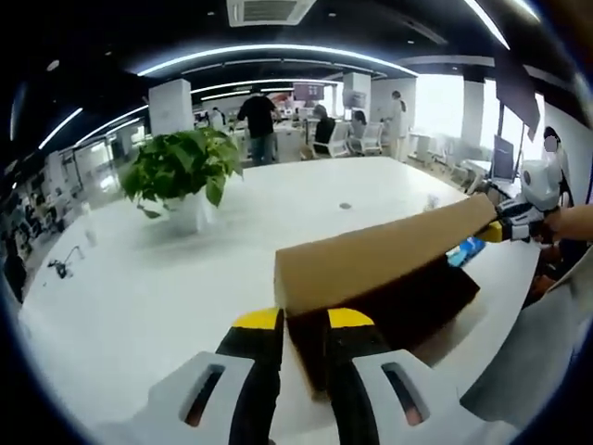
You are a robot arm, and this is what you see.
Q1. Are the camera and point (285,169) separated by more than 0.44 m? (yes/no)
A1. yes

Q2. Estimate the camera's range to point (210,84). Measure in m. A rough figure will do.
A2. about 4.77 m

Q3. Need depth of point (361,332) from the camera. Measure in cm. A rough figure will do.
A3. about 8 cm

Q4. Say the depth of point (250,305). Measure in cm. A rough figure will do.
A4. about 32 cm

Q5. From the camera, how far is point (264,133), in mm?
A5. about 2589 mm

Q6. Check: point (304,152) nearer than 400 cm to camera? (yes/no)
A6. yes

